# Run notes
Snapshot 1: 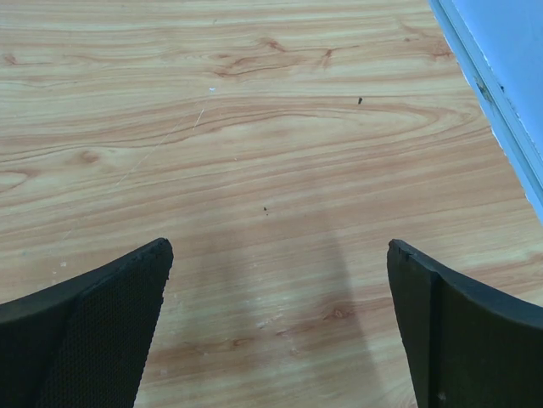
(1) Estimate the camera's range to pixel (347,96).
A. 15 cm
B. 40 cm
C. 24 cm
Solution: C.
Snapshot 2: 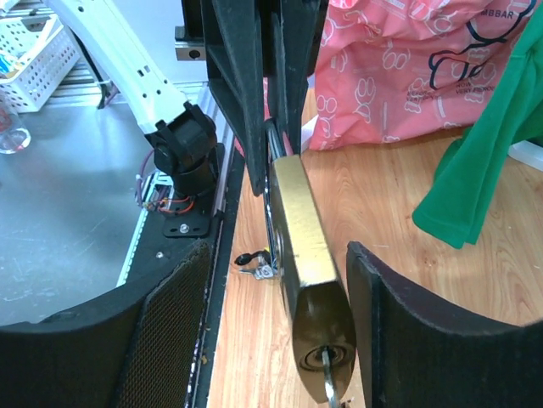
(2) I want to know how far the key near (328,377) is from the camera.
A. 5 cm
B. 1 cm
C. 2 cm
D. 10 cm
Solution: D.
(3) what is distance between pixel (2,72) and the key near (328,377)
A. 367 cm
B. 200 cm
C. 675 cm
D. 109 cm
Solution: D.
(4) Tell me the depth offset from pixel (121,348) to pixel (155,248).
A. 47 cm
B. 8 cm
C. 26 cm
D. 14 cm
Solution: A.
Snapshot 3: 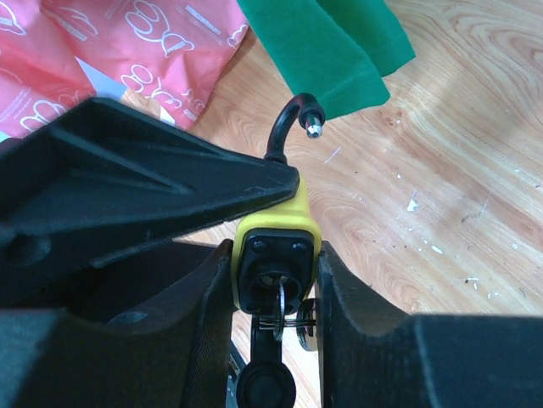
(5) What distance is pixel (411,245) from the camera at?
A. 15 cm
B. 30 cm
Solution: B.
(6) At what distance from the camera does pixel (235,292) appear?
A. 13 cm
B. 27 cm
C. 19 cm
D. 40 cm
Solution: A.
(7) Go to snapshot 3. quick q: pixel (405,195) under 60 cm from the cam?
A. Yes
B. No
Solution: A.
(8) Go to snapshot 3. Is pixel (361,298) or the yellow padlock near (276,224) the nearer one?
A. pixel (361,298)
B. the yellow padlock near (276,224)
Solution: A.
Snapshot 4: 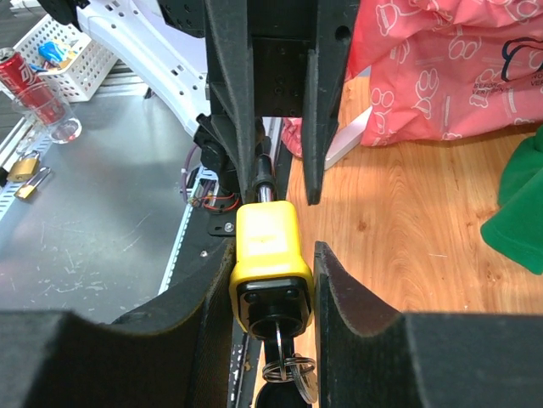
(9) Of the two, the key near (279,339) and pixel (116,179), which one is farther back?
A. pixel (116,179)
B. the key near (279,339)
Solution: A.
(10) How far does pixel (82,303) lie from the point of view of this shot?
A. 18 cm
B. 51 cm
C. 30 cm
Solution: B.
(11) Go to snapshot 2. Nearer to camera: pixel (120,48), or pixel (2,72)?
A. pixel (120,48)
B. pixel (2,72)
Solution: A.
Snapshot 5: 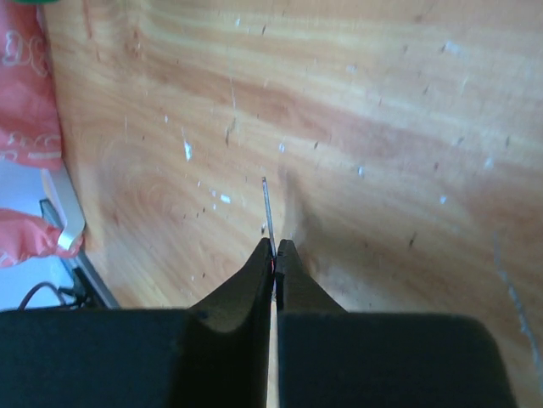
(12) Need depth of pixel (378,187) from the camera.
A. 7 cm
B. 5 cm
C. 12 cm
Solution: C.
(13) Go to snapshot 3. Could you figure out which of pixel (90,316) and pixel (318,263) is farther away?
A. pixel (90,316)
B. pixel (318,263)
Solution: A.
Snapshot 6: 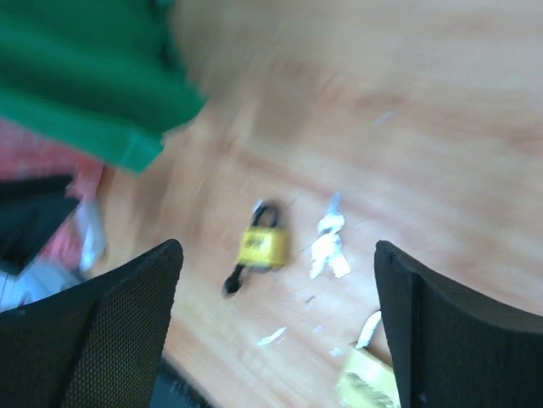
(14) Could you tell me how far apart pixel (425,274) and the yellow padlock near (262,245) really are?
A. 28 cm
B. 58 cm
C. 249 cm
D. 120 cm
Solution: A.
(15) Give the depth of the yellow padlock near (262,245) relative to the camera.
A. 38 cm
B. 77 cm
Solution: A.
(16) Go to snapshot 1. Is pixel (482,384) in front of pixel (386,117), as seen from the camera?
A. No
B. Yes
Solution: B.
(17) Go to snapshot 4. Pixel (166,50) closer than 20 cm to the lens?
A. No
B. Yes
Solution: A.
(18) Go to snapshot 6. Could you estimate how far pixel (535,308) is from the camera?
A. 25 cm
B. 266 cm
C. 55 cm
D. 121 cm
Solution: A.
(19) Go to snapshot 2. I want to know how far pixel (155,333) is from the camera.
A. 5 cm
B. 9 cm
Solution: B.
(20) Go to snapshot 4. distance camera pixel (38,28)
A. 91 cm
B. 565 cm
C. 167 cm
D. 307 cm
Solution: A.
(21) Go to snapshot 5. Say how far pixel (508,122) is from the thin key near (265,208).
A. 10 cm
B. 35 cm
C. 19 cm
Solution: A.
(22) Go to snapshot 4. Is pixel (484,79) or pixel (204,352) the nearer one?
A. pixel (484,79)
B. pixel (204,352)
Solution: B.
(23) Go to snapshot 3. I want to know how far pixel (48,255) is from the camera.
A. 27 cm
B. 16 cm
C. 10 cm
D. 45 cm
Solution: C.
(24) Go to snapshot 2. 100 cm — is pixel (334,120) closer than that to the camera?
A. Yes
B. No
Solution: A.
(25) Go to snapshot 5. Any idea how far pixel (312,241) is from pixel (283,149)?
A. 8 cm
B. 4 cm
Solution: B.
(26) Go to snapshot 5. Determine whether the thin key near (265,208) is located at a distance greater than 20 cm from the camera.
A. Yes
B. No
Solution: B.
